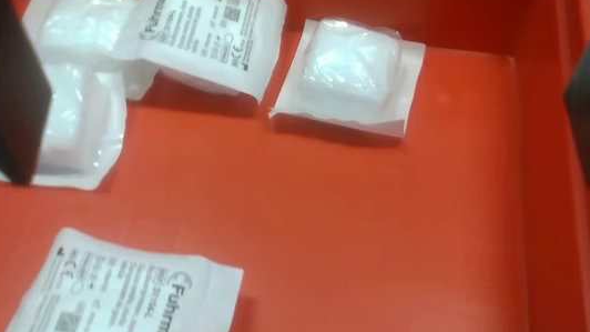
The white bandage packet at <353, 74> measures 0.069 m across.
